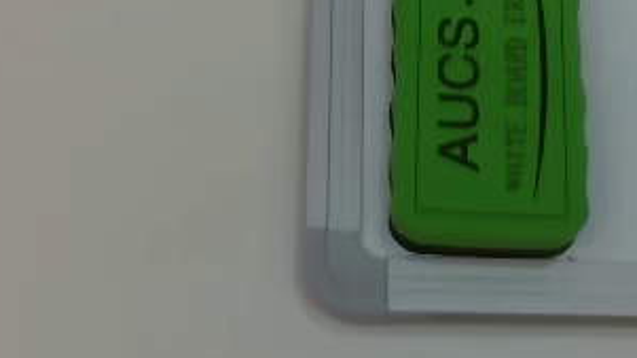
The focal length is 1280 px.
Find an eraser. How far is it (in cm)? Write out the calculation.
Pixel: (487, 83)
Edges: (393, 84), (582, 86)
Apparent span = √((582 - 393)² + (86 - 84)²) = 189 px
Real span ≈ 5.6 cm
Distance = focal length · real span / apparent span = 1280 · 5.6 / 189 = 37.9 cm
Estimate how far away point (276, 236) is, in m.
0.39
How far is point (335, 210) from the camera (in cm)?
38.5
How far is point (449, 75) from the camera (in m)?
0.39
